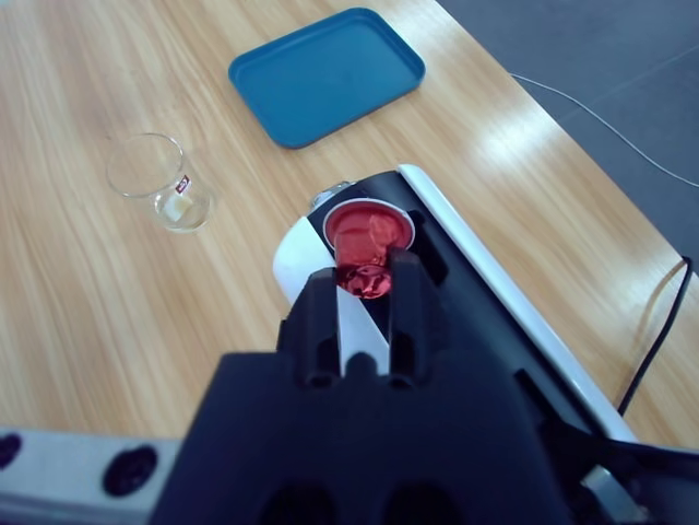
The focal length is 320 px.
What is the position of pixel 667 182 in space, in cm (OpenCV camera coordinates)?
(124.7, -38.9, 127.9)

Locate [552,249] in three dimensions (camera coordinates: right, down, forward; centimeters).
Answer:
(22.4, -3.3, 37.6)

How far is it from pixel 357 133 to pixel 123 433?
418mm

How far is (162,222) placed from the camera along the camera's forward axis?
373 mm

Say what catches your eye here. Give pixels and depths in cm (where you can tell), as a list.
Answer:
- glass (158, 179)
- red capsule (365, 244): 11.7 cm

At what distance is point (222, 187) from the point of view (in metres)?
0.390

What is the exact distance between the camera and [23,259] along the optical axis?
35.7cm

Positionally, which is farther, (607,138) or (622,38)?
(622,38)

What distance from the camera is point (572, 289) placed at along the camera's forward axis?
0.363 metres

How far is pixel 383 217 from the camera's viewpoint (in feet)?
0.400

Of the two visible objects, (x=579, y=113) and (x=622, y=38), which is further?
(x=622, y=38)

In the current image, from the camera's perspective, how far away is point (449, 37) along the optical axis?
18.56 inches

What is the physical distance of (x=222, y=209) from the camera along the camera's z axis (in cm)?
38.2

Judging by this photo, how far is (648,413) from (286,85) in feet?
1.870

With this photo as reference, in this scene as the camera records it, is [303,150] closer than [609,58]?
Yes

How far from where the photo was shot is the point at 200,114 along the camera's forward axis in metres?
0.421

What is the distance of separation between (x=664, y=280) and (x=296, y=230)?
44.2 centimetres

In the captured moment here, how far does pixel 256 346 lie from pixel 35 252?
28.1 centimetres
